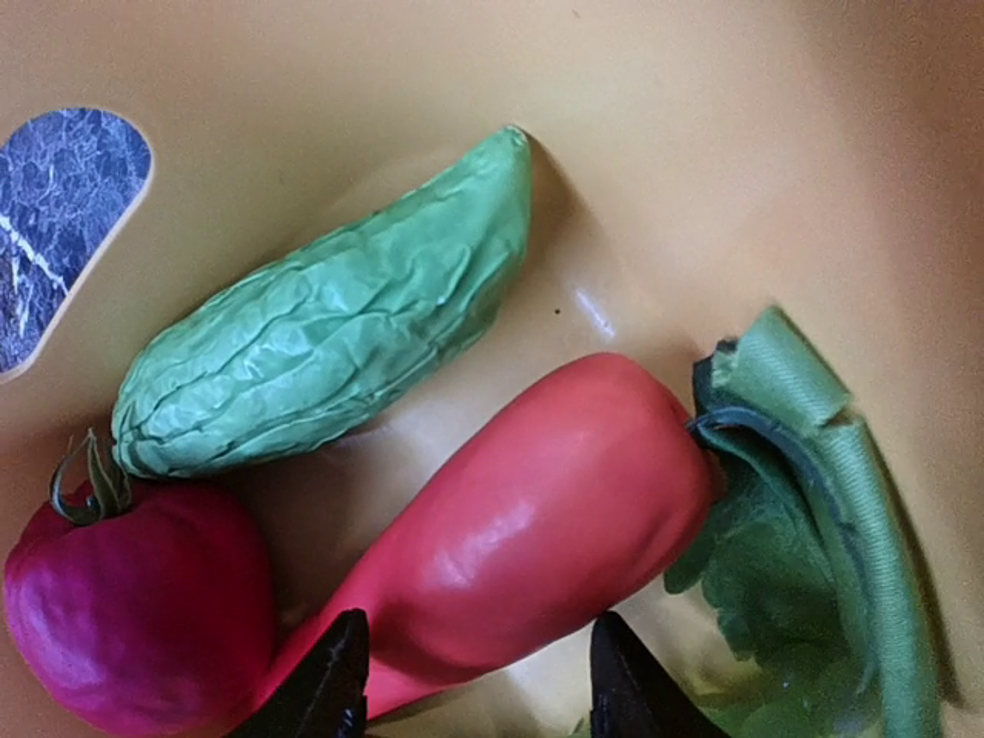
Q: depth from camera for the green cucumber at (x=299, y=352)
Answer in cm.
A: ~9.3 centimetres.
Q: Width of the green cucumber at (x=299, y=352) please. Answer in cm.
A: ~3.6 centimetres.
